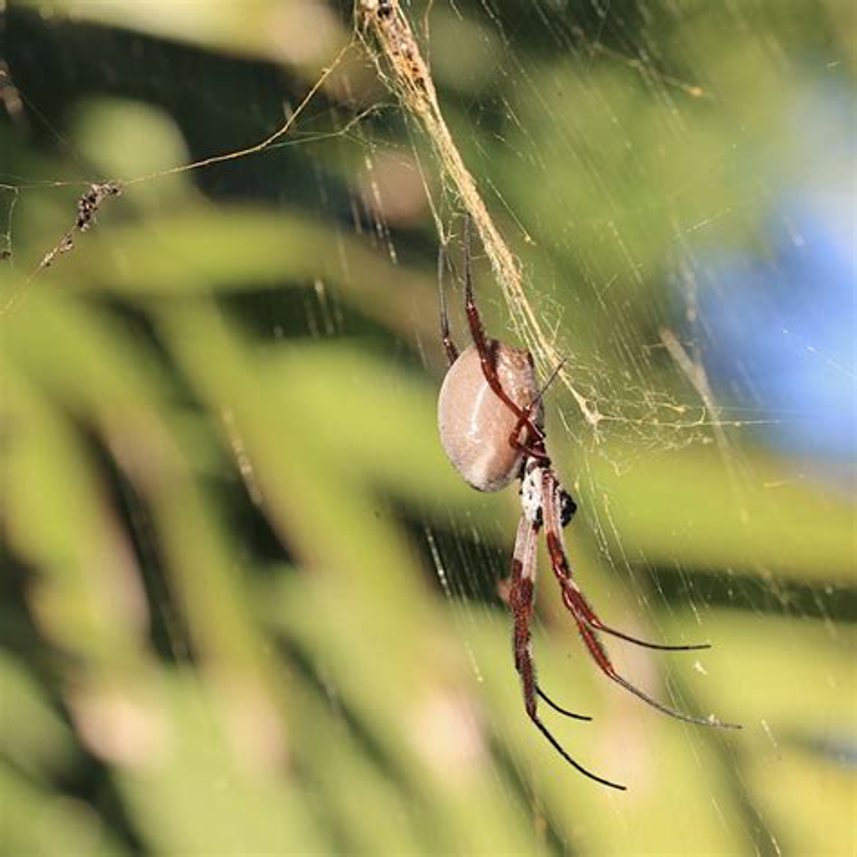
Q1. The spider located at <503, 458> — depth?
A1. 244mm

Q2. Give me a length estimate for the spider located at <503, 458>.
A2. 74mm

